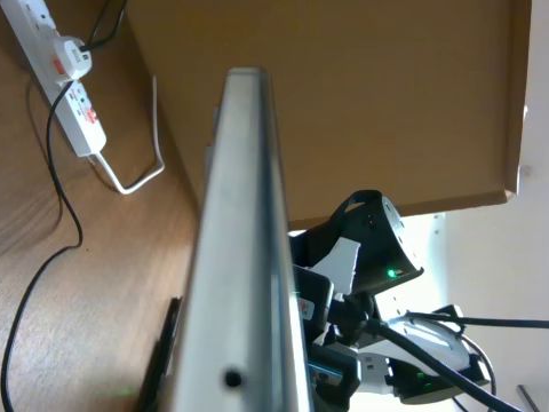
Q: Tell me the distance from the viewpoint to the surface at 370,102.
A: The depth is 83.7cm.
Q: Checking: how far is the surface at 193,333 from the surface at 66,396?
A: Approximately 43.9cm.
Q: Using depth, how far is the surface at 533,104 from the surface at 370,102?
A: I get 211.3cm.
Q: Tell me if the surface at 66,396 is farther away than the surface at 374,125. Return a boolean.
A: false
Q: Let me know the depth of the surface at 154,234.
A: Maybe 69.7cm.
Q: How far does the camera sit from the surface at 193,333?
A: It's roughly 6.2cm from the lens.
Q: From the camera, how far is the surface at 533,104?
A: About 238.3cm from the camera.
